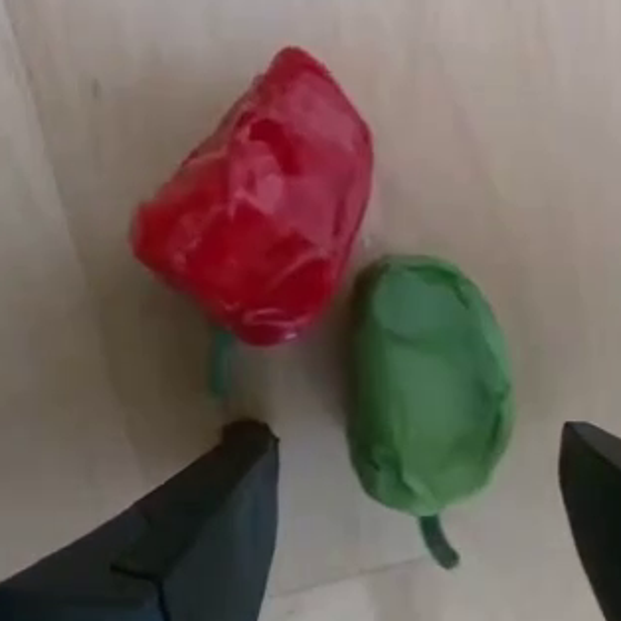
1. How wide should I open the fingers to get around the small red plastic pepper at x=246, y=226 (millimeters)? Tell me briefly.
To grasp the small red plastic pepper at x=246, y=226, the gripper must open about 29 mm.
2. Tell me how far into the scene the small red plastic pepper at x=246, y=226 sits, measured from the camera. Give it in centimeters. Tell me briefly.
From the lens, the small red plastic pepper at x=246, y=226 is about 7.1 cm away.
